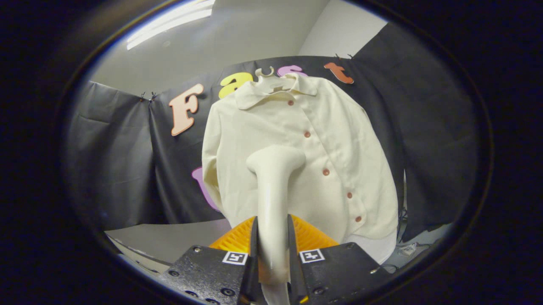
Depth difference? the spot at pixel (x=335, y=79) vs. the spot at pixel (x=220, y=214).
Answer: 17.0 cm farther.
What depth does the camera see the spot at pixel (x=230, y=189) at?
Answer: Its depth is about 25.9 cm.
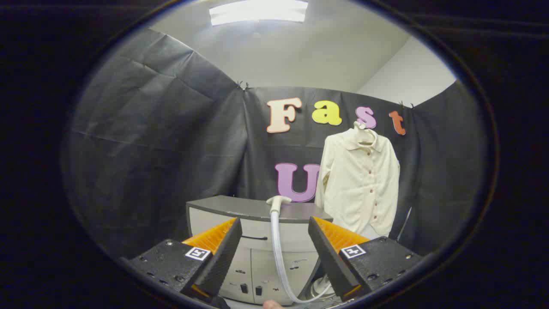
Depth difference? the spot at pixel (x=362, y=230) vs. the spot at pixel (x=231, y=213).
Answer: 6.3 cm farther.
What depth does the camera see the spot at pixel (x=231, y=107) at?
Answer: Its depth is about 87.7 cm.
